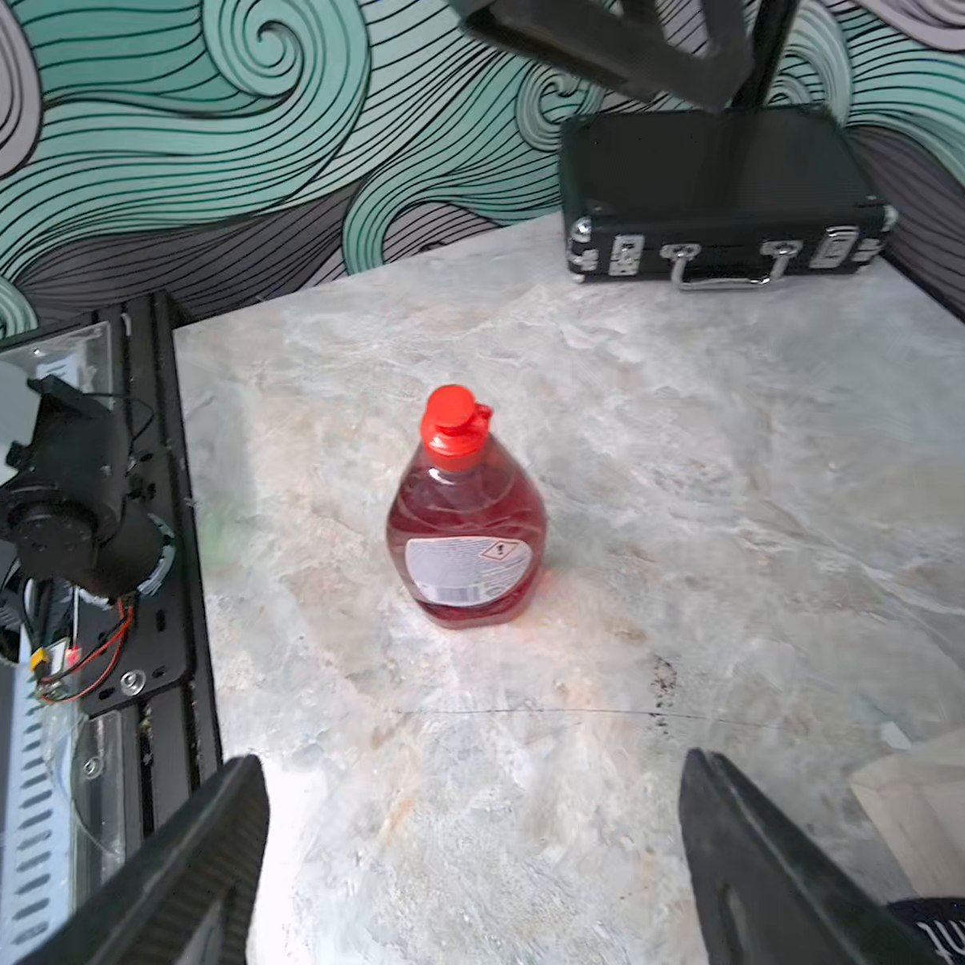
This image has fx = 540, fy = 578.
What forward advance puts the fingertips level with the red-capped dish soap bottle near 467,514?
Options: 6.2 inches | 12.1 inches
6.2 inches
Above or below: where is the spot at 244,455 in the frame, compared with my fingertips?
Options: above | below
above
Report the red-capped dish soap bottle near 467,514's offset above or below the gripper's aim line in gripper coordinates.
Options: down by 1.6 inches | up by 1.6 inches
down by 1.6 inches
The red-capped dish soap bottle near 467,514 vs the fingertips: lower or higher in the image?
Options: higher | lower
higher
